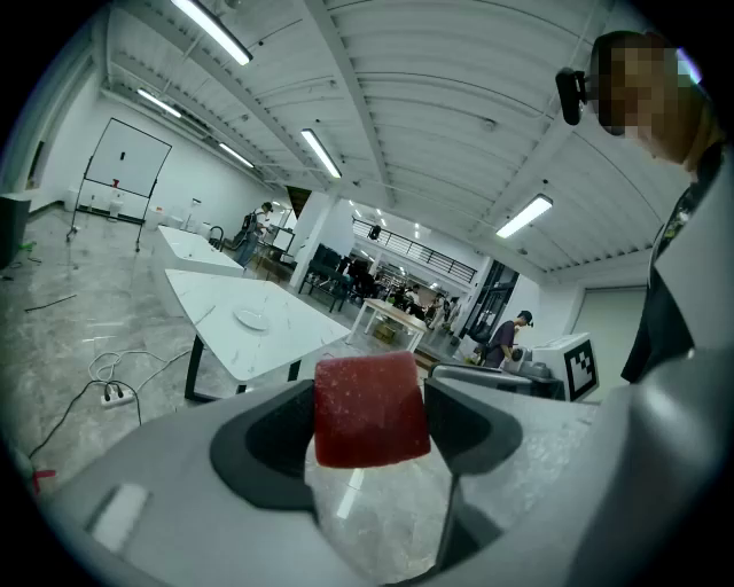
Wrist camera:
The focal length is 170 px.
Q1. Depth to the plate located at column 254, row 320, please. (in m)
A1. around 0.578 metres

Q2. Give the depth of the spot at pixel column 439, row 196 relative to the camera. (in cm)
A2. around 280.5 centimetres

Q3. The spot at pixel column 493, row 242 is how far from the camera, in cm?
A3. around 316.9 centimetres

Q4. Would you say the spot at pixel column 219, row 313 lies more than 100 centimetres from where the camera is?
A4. no

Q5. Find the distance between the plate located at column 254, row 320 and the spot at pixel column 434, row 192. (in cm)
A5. around 335.2 centimetres

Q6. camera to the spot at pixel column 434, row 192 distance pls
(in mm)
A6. around 2762 millimetres

